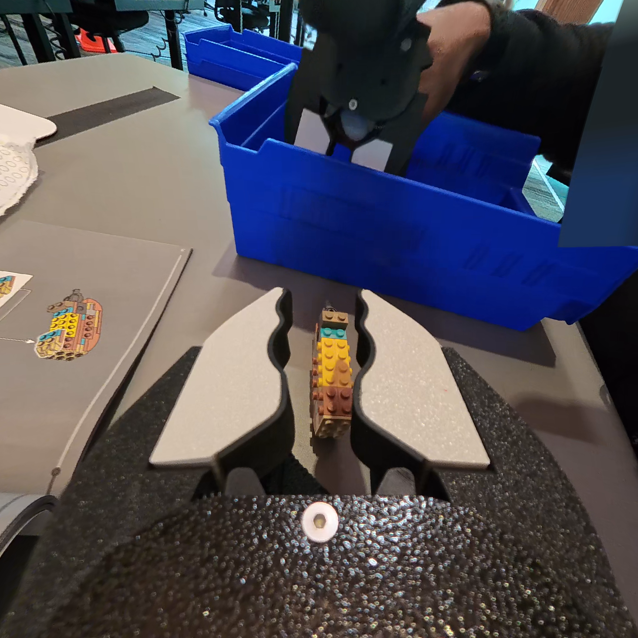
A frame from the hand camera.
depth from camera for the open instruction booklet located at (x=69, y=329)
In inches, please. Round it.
7 in
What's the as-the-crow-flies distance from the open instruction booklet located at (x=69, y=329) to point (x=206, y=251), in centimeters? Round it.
11 cm
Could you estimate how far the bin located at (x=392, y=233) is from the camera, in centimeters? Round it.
20 cm
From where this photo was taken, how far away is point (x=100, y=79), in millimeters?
448 mm
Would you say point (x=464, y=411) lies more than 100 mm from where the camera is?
No
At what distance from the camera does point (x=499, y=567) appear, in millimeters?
44 mm
